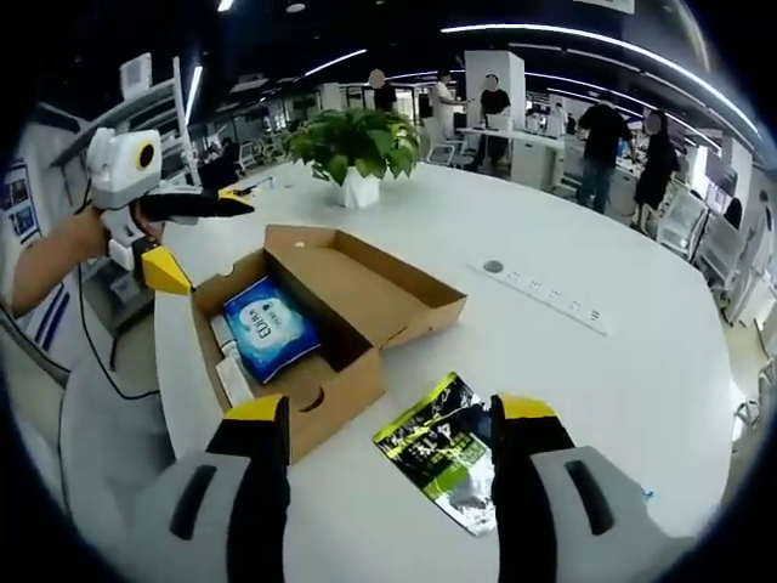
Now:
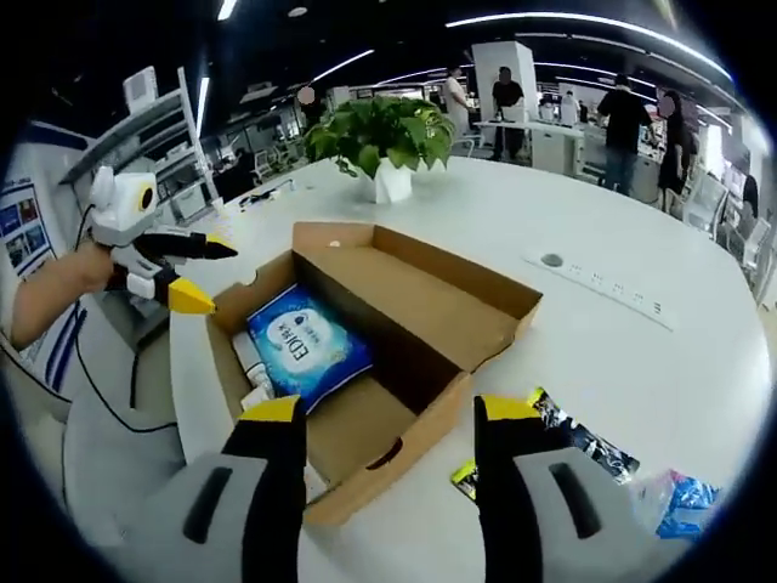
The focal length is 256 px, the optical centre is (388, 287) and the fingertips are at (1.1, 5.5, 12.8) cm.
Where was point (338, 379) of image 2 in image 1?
[292, 354]
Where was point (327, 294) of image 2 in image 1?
[290, 287]
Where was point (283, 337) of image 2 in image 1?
[252, 320]
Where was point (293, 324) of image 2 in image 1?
[260, 310]
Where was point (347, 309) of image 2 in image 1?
[305, 300]
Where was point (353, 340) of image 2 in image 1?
[307, 325]
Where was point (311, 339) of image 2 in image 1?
[274, 322]
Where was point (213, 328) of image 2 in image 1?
[195, 311]
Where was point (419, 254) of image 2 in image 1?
[370, 257]
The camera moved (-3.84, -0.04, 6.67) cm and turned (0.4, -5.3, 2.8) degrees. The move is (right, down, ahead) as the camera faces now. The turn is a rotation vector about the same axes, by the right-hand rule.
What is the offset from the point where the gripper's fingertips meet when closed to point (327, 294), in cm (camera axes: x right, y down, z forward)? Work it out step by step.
Same point in image 1: (290, 287)
Lens distortion: too large to triangulate
Estimated depth ≈ 30.3 cm
Right of the camera ≈ -7.4 cm
Down from the camera ≈ 0.9 cm
Offset = (right, down, depth) − fingertips = (-7.4, 0.9, 30.3) − (1.1, 5.5, 12.8) = (-8.5, -4.6, 17.5) cm
Between the fingers? no
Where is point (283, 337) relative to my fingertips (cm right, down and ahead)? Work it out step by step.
Same point in image 1: (252, 320)
Lens distortion: too large to triangulate
Estimated depth ≈ 29.4 cm
Right of the camera ≈ -13.0 cm
Down from the camera ≈ 6.2 cm
Offset = (right, down, depth) − fingertips = (-13.0, 6.2, 29.4) − (1.1, 5.5, 12.8) = (-14.1, 0.7, 16.6) cm
Between the fingers? no
